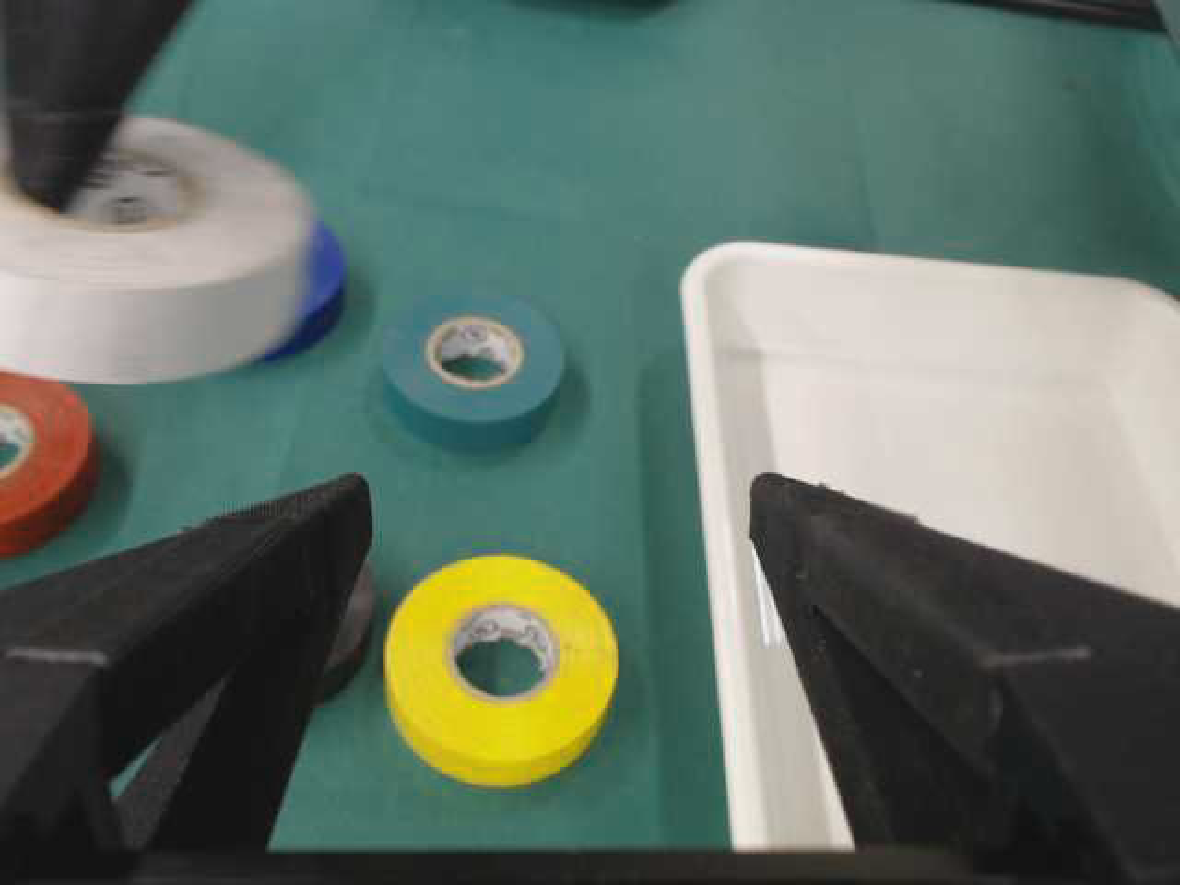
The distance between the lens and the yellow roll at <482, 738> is 361 mm.
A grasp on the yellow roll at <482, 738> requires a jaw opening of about 73 mm.
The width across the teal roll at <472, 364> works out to 67 mm.
